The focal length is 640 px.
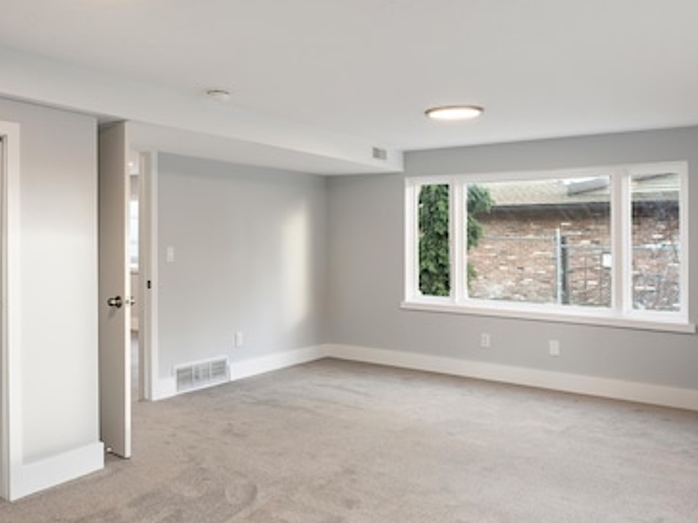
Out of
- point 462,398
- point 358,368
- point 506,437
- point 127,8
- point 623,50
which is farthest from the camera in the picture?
point 358,368

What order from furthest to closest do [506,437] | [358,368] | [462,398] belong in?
[358,368] > [462,398] > [506,437]

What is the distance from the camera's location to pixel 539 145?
6.00m

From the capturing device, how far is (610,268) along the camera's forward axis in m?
5.84

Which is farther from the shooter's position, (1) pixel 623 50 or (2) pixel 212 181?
(2) pixel 212 181

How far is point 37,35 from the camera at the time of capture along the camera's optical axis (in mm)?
2710

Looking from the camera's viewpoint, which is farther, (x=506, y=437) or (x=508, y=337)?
(x=508, y=337)

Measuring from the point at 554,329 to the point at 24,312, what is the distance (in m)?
4.49

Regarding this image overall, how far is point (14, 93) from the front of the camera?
293 centimetres

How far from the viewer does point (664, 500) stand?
352 cm

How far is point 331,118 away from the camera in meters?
4.81

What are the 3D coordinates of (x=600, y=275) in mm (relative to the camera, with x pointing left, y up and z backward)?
(-2132, -117, -5917)

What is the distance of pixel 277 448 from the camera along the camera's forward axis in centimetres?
402

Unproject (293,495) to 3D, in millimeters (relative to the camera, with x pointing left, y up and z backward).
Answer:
(299, -1201, -3316)

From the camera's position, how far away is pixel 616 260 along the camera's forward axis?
19.0 feet

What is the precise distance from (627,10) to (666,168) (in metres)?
3.19

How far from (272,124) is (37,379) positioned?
2461 mm

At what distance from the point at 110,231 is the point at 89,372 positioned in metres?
0.85

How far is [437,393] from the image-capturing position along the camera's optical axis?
5637 millimetres

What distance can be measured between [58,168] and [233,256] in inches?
109

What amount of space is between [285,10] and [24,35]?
48.3 inches

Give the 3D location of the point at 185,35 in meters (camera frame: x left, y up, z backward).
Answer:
(0.74, 1.02, -2.78)

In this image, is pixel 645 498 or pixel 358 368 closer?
pixel 645 498
